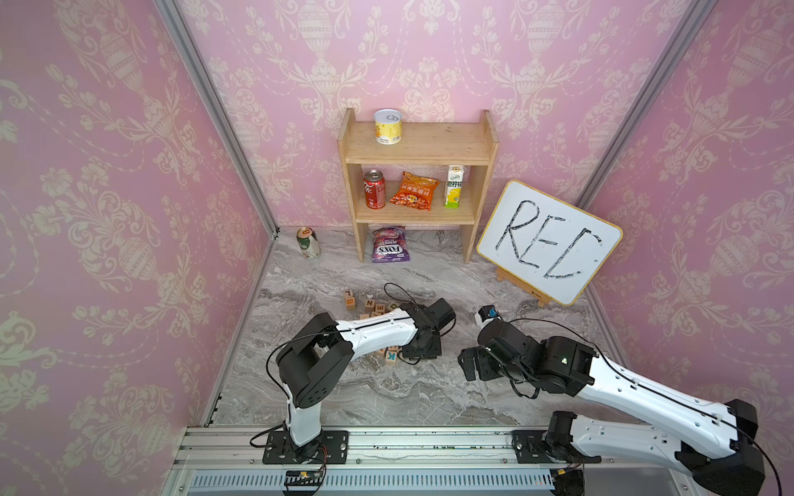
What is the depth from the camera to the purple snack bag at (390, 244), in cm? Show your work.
Actual size ≈ 12.3 cm
Edges: (373, 245), (406, 243)
Size in the image = √((406 - 373)² + (245 - 243)²) = 33 px
Focal length ≈ 310 px
Depth = focal length × actual size / size in the image = 310 × 12.3 / 33 = 115.5 cm
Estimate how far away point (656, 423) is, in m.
0.444
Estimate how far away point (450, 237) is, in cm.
120.9
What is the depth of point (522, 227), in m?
0.972
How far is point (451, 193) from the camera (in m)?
0.939
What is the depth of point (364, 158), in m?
0.795
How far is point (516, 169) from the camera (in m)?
1.053
